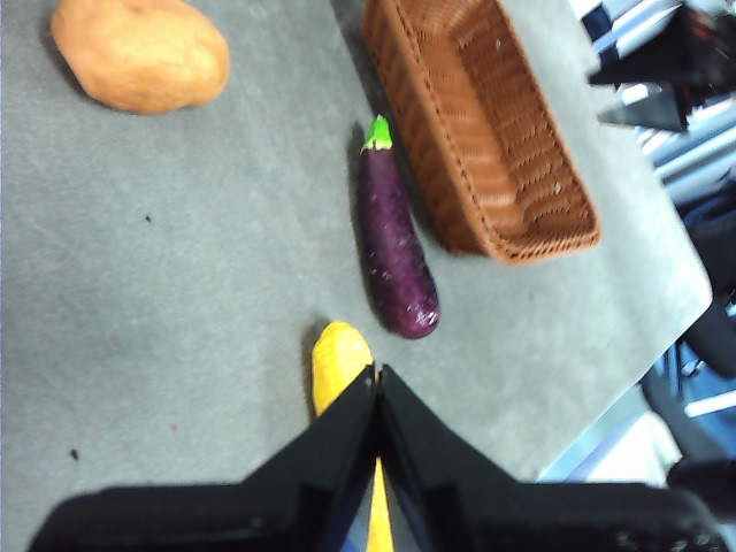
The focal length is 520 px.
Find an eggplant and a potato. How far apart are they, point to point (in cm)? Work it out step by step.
Eggplant: pixel (397, 270), depth ≈ 34.8 cm
Potato: pixel (144, 56), depth ≈ 25.9 cm
Difference in the image plane ≈ 16.6 cm
Depth difference = 34.8 - 25.9 = 8.9 cm
Distance = √(difference in the image plane² + depth difference²) = √(16.6² + 8.9²) = 18.8 cm
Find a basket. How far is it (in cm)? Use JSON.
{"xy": [501, 190], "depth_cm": 51.4}
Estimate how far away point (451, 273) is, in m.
0.430
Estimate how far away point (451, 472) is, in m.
0.081
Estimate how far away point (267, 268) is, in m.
0.317
